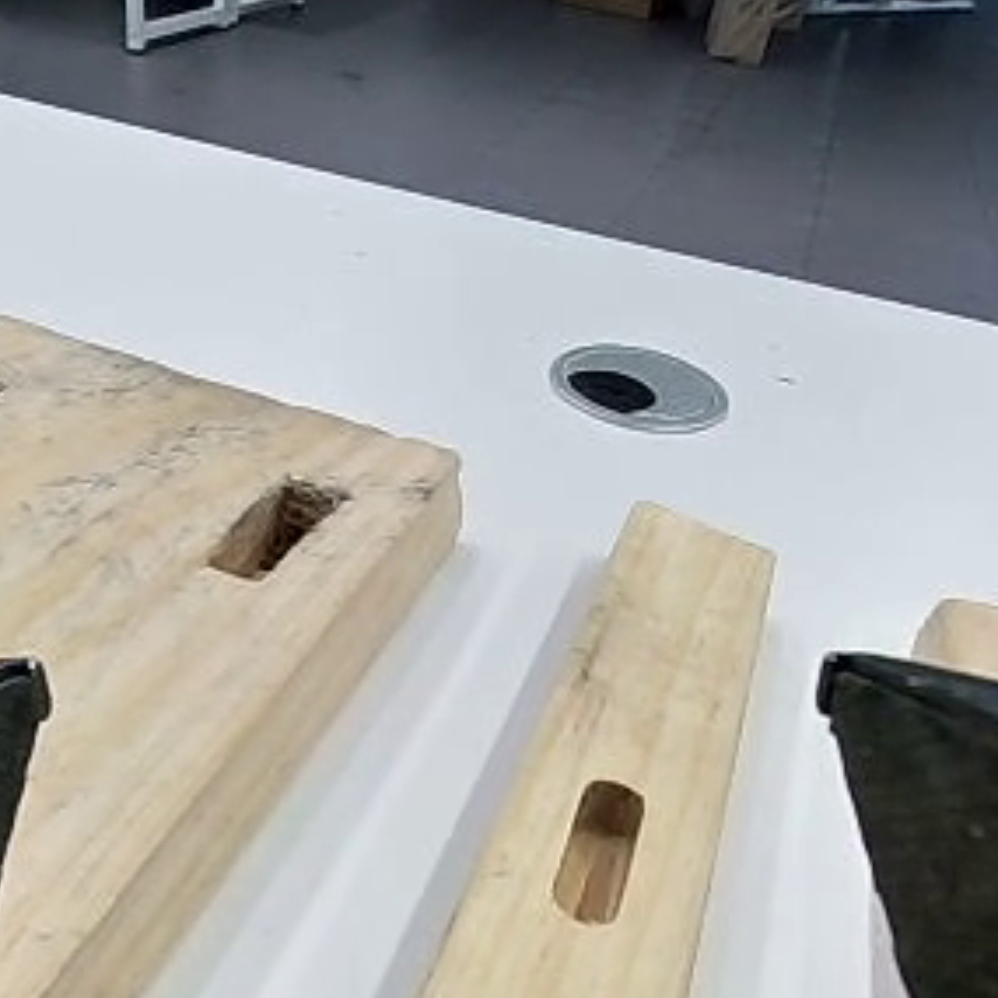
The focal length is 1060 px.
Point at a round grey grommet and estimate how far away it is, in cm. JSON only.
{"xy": [642, 390], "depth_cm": 34.4}
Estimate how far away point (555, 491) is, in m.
0.292
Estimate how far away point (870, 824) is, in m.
0.091
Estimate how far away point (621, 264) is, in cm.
42.6
